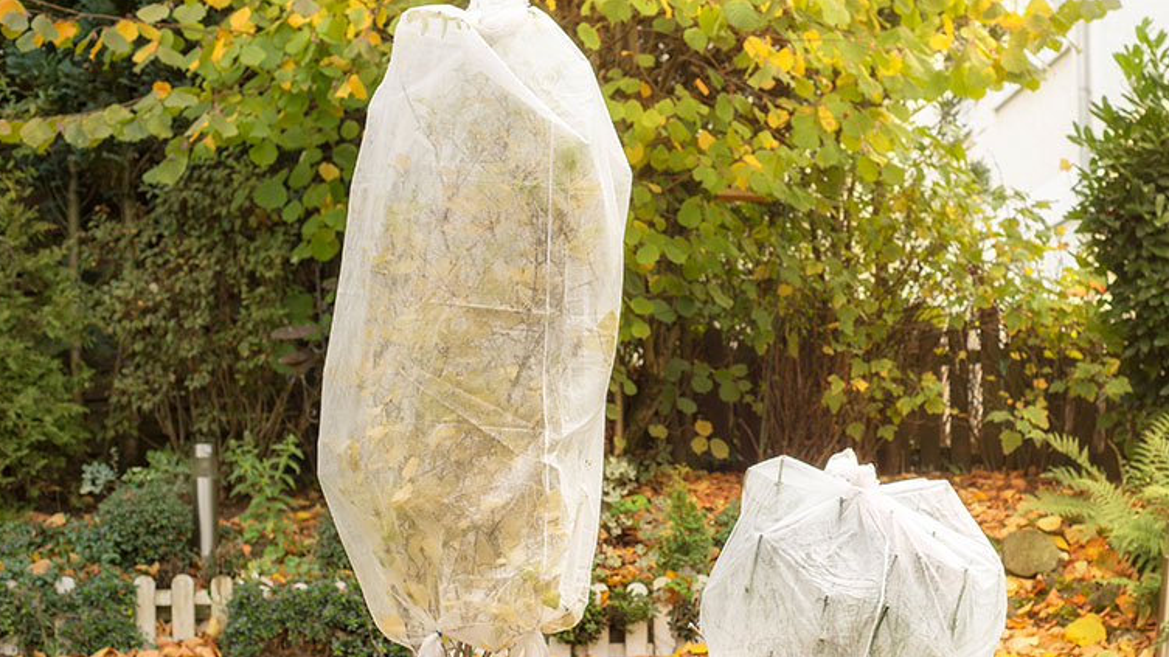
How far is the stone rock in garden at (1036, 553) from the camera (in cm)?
809.4
